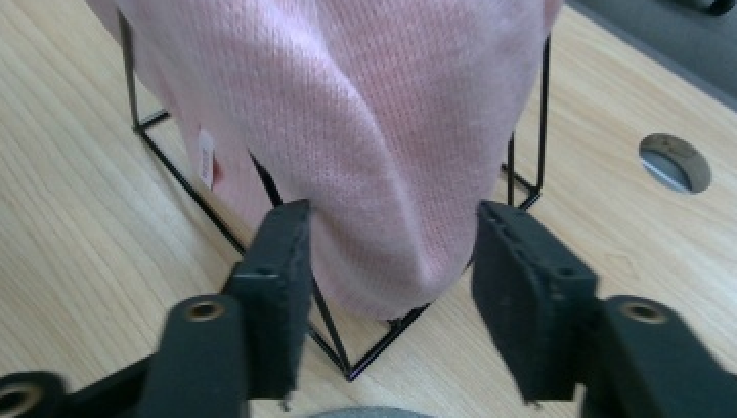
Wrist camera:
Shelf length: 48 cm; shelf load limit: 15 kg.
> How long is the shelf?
The shelf is 48 cm long.
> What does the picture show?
A gripper's view of a pink knitted item hanging over a black wire frame on a wooden tabletop.
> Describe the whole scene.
A pink knitted item is draped over a black wire frame on a light wood surface. Two dark gripper fingers reach in from the bottom of the view. A round hole is visible in the surface on the right, and there is a dark grey area in the top right corner.
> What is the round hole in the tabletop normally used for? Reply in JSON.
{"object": "round hole in the tabletop", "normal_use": "passing cables through the desk"}
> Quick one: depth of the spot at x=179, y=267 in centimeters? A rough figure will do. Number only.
22
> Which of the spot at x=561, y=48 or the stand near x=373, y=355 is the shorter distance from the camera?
stand near x=373, y=355
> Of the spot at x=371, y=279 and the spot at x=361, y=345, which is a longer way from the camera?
spot at x=361, y=345
